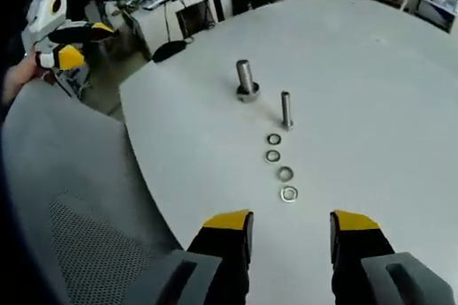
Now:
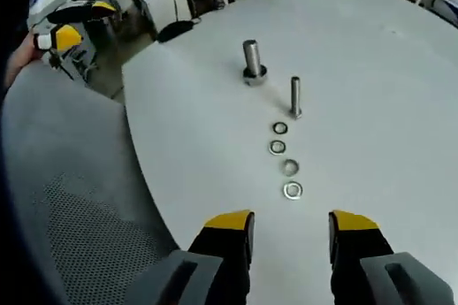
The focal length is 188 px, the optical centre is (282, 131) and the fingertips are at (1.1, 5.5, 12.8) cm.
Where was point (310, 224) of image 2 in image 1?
[308, 225]
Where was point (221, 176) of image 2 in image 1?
[221, 185]
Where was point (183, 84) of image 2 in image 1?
[180, 102]
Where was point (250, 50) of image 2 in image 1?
[243, 69]
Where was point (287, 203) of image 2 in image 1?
[284, 206]
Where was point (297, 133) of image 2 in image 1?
[290, 142]
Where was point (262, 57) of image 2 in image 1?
[253, 75]
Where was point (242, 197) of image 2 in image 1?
[242, 203]
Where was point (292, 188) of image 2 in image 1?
[288, 192]
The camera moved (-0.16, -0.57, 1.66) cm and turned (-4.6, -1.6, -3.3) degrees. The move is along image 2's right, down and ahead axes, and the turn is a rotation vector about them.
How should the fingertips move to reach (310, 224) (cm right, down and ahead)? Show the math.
In image 1: (308, 225)
Lens distortion: significant, but it mostly cancels in the depth
Corrected for the turn = (308, 225) rotated by (4.6, 1.6, 3.3) degrees = (307, 209)
Shift in y = 209 - 224 = -15 px
Pixels from centre = 209 - 131 = 78 px
Depth = (focal length * move down - pixels from centre * move ahead) / shift = (188 * (-0.57) - 78 * 1.66) / (-15) = (-107.16 - 129.48) / (-15) = -236.64 / (-15) = 15.8 cm
Right of the camera ~ 2.6 cm
Down from the camera ~ 8.7 cm
From the fingertips = (right, down, depth) - fingertips = (2.6, 8.7, 15.8) - (1.1, 5.5, 12.8) = (1.5, 3.2, 3.0) cm
Between the fingers? no
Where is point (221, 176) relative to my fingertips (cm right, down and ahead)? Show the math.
In image 1: (221, 185)
Lens distortion: too large to triangulate
Estimated depth ~ 18.9 cm
Right of the camera ~ -6.6 cm
Down from the camera ~ 4.8 cm
From the fingertips = (right, down, depth) - fingertips = (-6.6, 4.8, 18.9) - (1.1, 5.5, 12.8) = (-7.7, -0.7, 6.1) cm
Between the fingers? no
